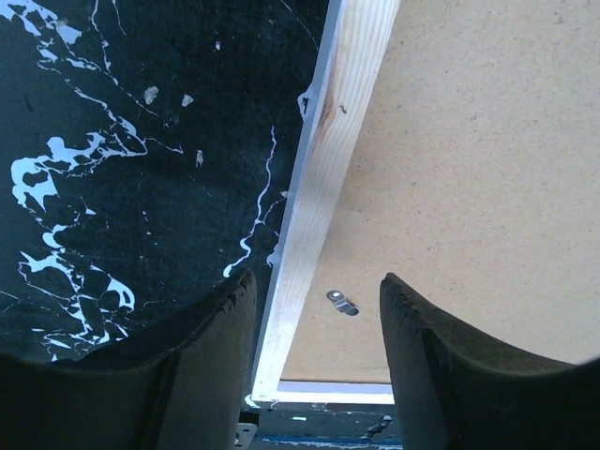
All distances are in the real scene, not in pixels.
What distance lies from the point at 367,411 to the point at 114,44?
325 mm

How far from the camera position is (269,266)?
0.666 ft

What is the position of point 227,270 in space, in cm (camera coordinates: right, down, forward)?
(-3.6, 2.3, 20.5)

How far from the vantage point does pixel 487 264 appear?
19.0cm

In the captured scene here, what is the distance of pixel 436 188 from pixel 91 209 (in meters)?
0.142

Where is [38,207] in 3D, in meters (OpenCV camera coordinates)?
(-0.108, -0.007, 0.173)

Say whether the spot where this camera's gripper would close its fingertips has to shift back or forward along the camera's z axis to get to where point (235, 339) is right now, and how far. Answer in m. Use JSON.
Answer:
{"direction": "back", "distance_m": 0.035}

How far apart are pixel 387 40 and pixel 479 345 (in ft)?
0.264

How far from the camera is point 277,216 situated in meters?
0.180

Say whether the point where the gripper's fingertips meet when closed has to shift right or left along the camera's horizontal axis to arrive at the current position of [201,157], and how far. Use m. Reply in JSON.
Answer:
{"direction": "left", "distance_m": 0.044}

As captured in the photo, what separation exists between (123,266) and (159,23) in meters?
0.119

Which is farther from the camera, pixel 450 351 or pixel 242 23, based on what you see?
pixel 242 23

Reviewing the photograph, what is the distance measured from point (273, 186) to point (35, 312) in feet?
0.518

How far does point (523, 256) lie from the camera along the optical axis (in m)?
0.186

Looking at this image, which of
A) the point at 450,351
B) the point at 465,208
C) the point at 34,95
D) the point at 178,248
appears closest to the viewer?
the point at 450,351

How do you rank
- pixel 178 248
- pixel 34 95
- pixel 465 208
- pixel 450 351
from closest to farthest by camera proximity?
1. pixel 450 351
2. pixel 34 95
3. pixel 465 208
4. pixel 178 248

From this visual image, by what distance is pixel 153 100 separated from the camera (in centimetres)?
14.0

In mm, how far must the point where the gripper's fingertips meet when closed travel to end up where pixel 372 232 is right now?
38

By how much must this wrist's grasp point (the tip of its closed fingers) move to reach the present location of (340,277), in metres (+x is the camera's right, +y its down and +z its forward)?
(0.014, 0.006, 0.045)

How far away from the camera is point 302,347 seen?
0.239 m

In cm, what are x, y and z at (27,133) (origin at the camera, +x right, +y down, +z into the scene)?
(-9.7, -3.2, 14.9)

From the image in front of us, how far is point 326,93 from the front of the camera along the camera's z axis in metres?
0.118

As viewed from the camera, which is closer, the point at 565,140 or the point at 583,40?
the point at 583,40

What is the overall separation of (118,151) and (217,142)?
37 mm

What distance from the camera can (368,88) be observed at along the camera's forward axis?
117 millimetres

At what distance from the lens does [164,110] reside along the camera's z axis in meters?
0.143

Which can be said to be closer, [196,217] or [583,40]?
[583,40]
